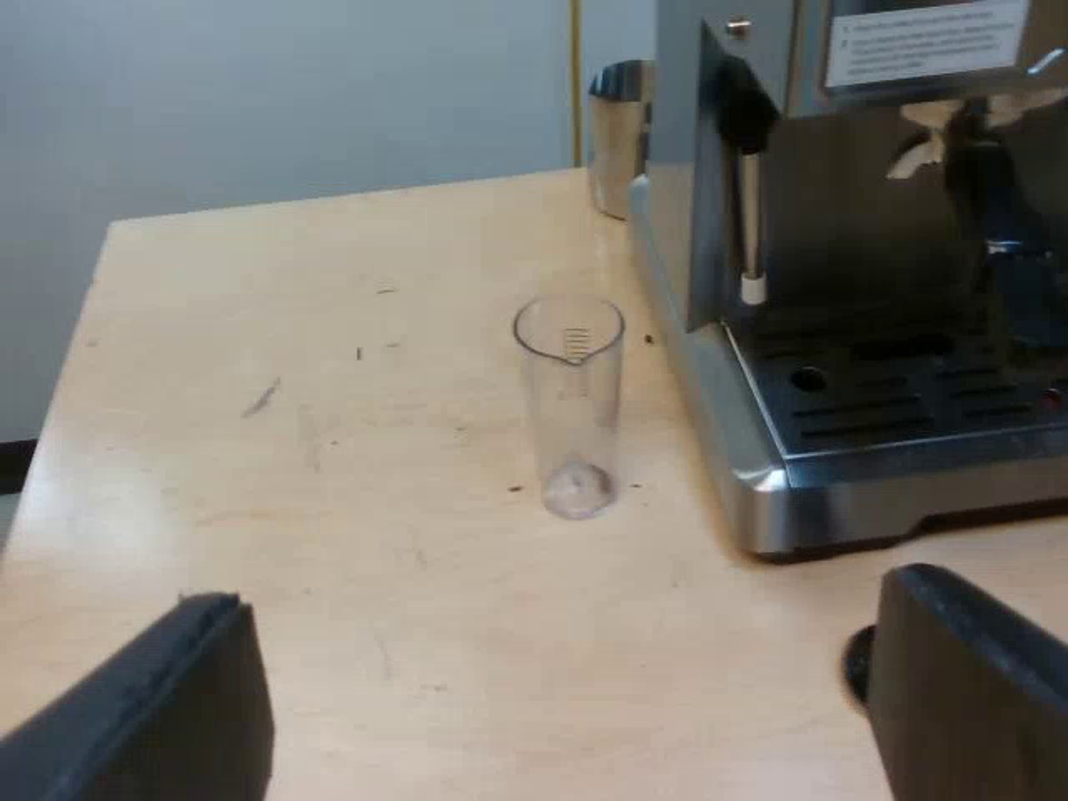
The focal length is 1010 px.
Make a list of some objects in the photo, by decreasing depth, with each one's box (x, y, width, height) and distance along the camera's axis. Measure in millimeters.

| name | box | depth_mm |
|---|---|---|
| stainless steel cup | [589, 60, 65, 159] | 715 |
| silver espresso machine | [631, 0, 437, 559] | 515 |
| black round object | [843, 626, 33, 78] | 447 |
| black portafilter | [945, 130, 123, 225] | 336 |

